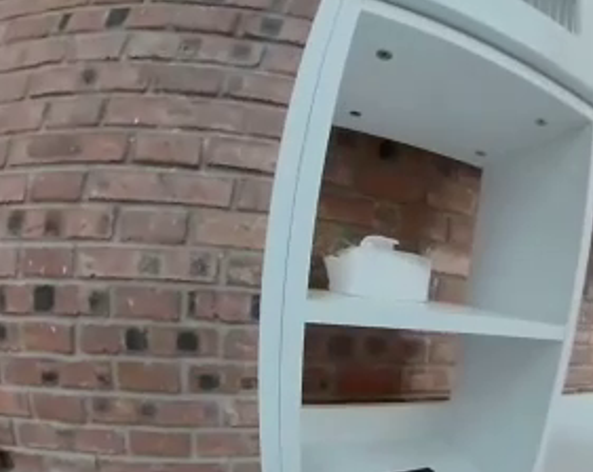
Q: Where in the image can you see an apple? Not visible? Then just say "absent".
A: absent
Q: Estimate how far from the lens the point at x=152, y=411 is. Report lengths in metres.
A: 0.521 m
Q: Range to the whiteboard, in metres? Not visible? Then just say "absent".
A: absent
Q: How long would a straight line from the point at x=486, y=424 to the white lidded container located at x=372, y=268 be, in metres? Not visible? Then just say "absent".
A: 0.270 m
